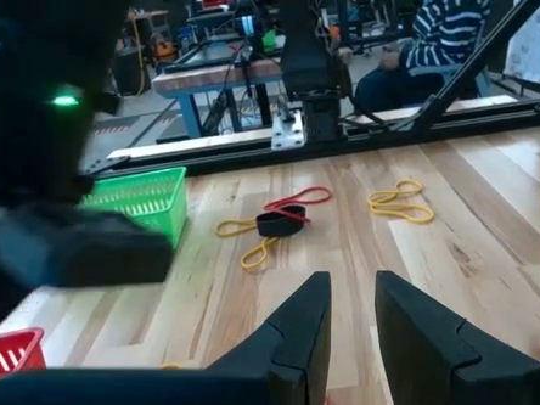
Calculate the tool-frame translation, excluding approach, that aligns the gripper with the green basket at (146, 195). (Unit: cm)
22.4 centimeters to the left / 7.6 centimeters down
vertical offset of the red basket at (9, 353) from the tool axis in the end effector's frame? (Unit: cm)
11.1 centimeters down
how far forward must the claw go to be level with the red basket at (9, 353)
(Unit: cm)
11.2 centimeters
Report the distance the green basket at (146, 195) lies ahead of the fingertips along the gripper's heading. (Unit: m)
0.362 meters
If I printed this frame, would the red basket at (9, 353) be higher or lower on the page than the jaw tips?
lower
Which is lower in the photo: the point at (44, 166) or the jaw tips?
the jaw tips
